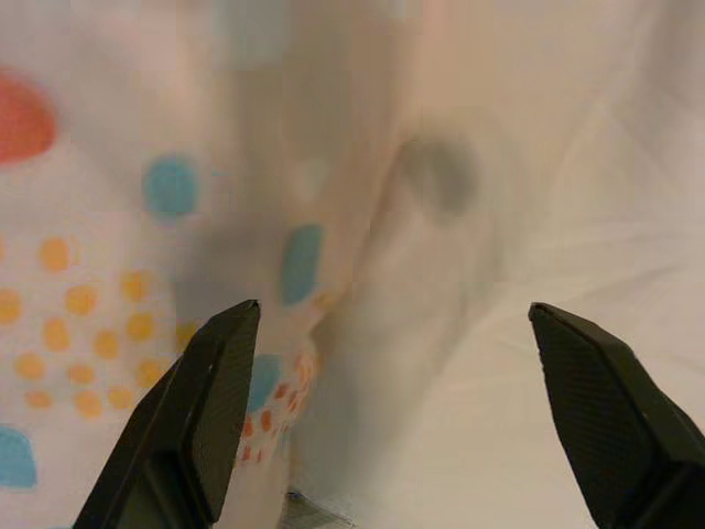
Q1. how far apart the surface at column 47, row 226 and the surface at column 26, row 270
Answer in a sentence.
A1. My estimate is 0.018 m.

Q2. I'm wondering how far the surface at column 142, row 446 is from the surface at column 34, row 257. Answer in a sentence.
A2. It's about 0.071 m.

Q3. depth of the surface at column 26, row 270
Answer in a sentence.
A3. I'd estimate 0.114 m.

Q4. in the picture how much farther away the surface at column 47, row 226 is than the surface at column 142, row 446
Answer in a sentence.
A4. I'd say 0.038 m.

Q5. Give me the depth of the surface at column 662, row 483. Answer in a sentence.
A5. It's 0.069 m away.

